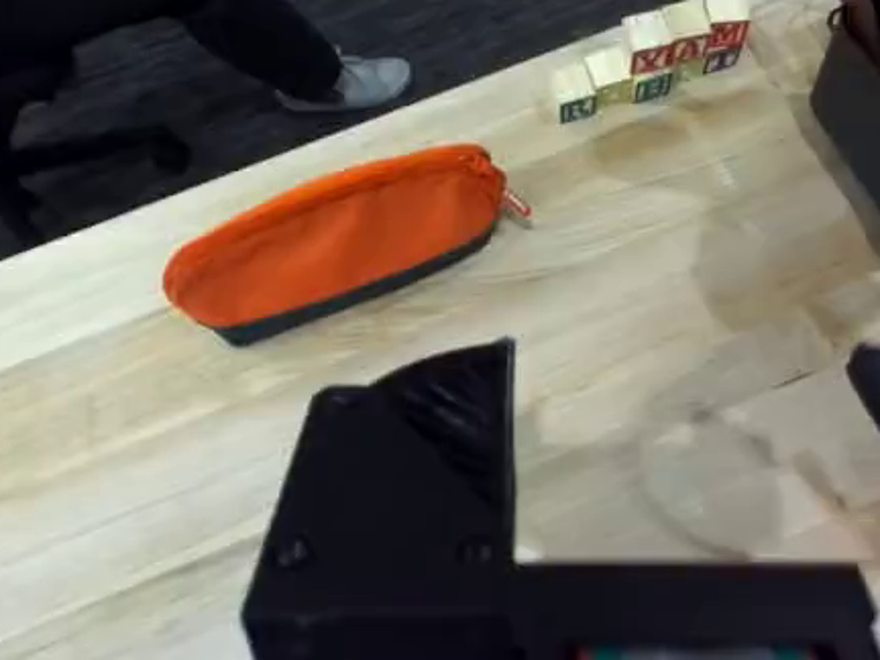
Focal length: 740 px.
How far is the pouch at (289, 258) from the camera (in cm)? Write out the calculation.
Real size ≈ 23.2 cm
Edge pixels: (172, 303), (504, 178)
Size in pixels = √((504 - 172)² + (303 - 178)²) = 355 px
Depth = focal length × real size / size in pixels = 740 × 23.2 / 355 = 48.4 cm
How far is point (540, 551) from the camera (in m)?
0.486
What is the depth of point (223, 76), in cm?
164.5
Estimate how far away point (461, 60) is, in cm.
162.3
